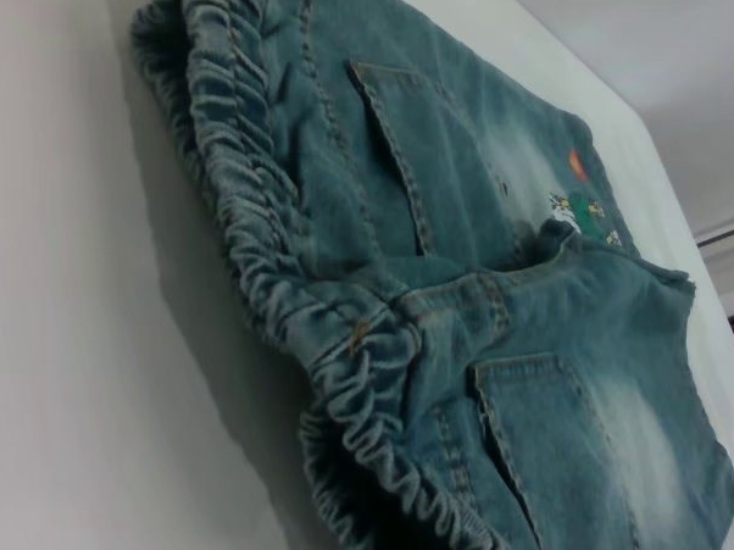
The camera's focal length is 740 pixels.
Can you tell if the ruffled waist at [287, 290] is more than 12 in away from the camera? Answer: no
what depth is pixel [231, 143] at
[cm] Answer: 23.3 cm
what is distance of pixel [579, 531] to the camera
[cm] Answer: 33.7 cm
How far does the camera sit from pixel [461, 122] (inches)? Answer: 16.0 in
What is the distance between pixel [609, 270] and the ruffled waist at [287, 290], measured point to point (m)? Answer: 0.261 m
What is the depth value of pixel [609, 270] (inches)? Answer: 16.5 in
